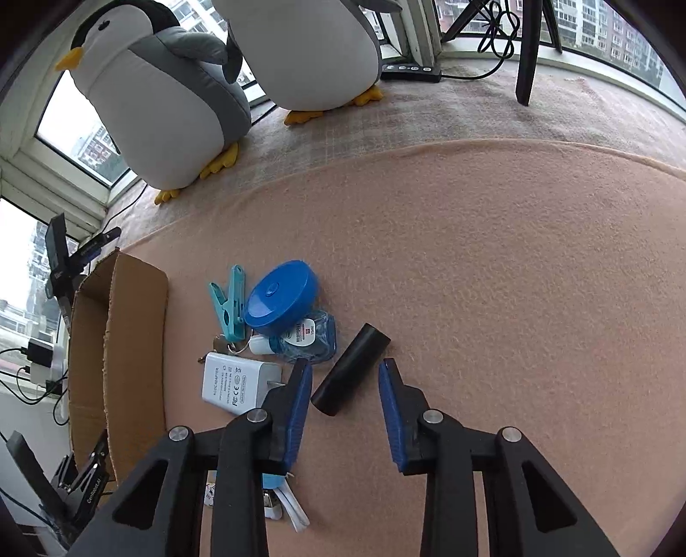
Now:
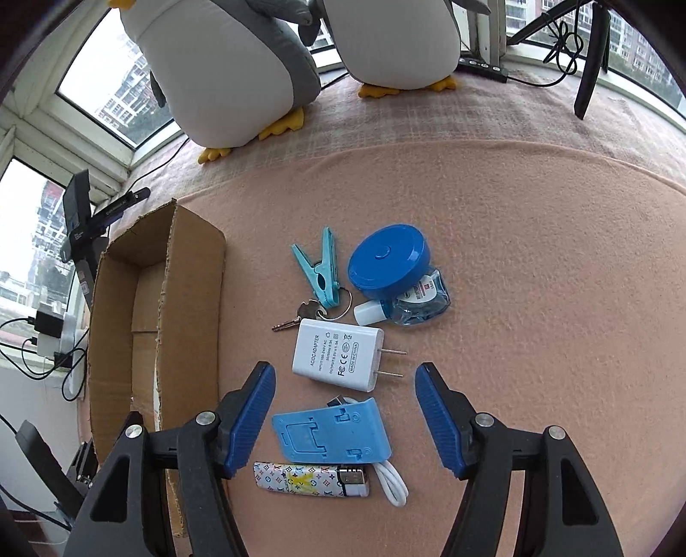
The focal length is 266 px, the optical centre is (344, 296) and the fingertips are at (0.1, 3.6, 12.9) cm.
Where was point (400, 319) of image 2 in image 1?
[292, 355]
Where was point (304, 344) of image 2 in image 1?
[208, 376]
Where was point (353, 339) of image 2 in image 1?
[242, 372]
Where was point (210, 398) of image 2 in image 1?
[159, 423]
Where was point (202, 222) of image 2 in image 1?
[144, 266]
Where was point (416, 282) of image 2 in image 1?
[299, 324]
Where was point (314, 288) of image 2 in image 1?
[221, 324]
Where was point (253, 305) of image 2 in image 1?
[186, 338]
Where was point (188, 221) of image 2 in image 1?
[128, 268]
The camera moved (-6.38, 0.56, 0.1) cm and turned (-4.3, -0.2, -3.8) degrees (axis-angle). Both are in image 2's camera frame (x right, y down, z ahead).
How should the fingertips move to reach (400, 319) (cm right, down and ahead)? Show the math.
Same point in image 1: (292, 355)
Lens distortion: small
With the camera's turn undone = (292, 355) rotated by (4.3, 0.2, 3.8) degrees = (291, 331)
Shift in x = 291 - 400 = -109 px
Pixels from centre = 291 - 344 = -53 px
Depth = (focal length × move right - pixels from centre × move ahead) / shift = (266 × (-6.38) - (-53) × 0.1) / (-109) = (-1697.08 - (-5.3)) / (-109) = -1691.78 / (-109) = 15.5 cm
Right of the camera = (x - centre x) × depth / focal length = (400 - 344) × 15.5 / 266 = 3.3 cm
Down from the camera = (y - centre y) × depth / focal length = (319 - 296) × 15.5 / 266 = 1.3 cm
Offset = (right, down, depth) - fingertips = (3.3, 1.3, 15.5) - (0.1, 3.6, 12.9) = (3.2, -2.3, 2.6) cm
Between the fingers? no
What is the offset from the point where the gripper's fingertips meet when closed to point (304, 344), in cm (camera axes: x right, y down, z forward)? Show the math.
Same point in image 1: (208, 376)
Lens distortion: too large to triangulate
Depth ≈ 14.7 cm
Right of the camera = (x - centre x) × depth / focal length = (304 - 344) × 14.7 / 266 = -2.2 cm
Down from the camera = (y - centre y) × depth / focal length = (344 - 296) × 14.7 / 266 = 2.7 cm
Offset = (right, down, depth) - fingertips = (-2.2, 2.7, 14.7) - (0.1, 3.6, 12.9) = (-2.3, -0.9, 1.8) cm
Between the fingers? no
